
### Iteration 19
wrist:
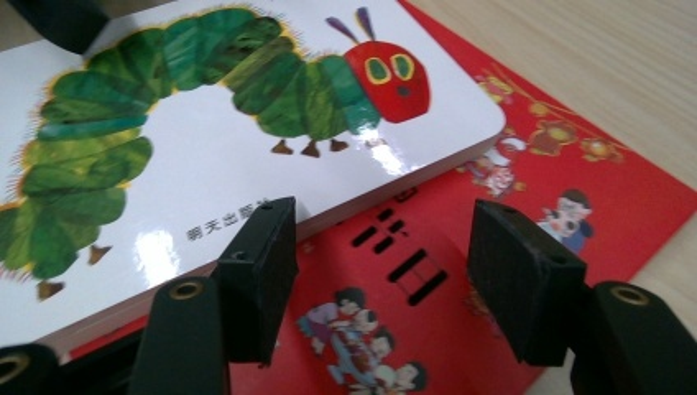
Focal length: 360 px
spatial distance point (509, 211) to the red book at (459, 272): 3.0 cm
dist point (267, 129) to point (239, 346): 6.9 cm

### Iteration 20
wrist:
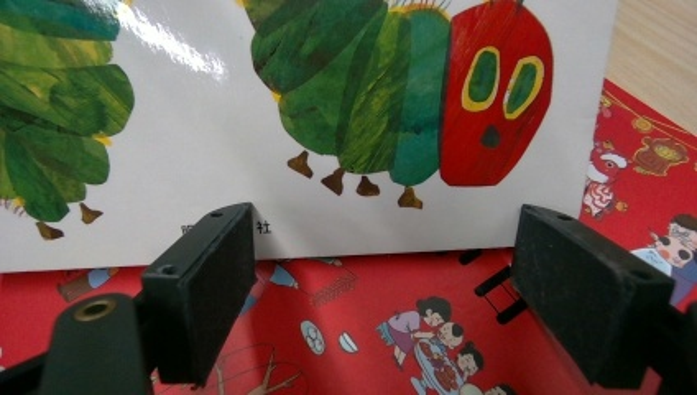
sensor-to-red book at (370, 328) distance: 9.7 cm
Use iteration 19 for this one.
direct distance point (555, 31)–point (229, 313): 19.2 cm
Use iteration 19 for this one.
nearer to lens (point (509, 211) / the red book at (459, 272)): point (509, 211)
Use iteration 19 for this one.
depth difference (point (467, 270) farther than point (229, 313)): 4.2 cm
